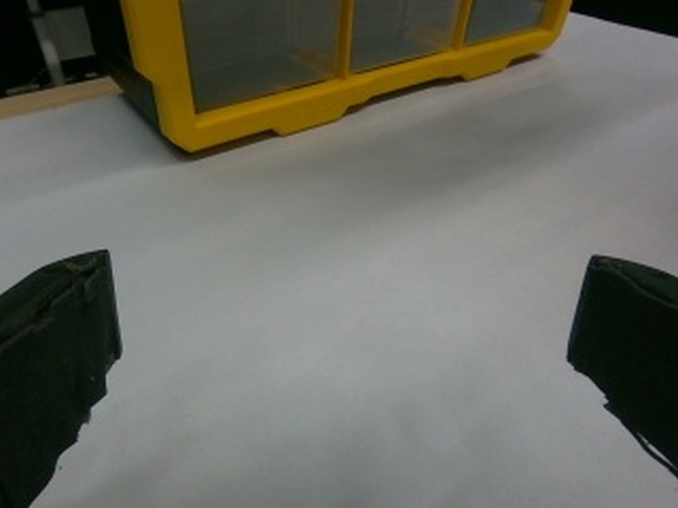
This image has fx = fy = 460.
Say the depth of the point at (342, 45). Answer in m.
0.312 meters
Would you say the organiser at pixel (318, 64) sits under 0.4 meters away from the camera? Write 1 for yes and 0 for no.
1
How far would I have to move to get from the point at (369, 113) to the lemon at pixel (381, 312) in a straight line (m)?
I can't see the lemon here.
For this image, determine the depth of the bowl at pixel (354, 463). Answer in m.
I can't tell, because I don't see any bowl.
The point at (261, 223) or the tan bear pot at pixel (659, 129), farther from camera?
I can't find the tan bear pot in this picture.
